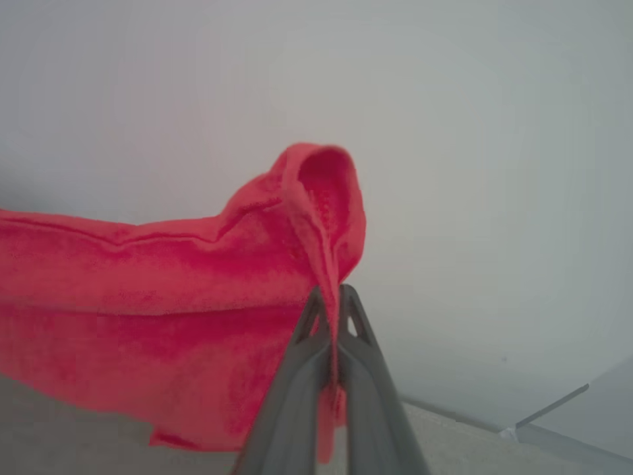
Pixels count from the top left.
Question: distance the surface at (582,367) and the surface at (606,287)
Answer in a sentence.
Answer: They're about 5.1 inches apart.

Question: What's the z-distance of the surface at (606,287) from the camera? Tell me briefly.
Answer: 11.4 inches from the camera.

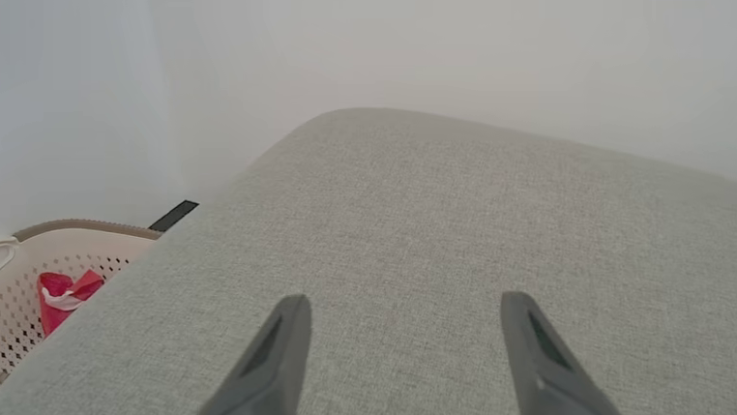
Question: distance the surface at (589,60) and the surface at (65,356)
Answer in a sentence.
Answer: They're about 18.5 inches apart.

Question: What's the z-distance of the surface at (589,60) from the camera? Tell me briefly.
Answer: 17.5 inches from the camera.

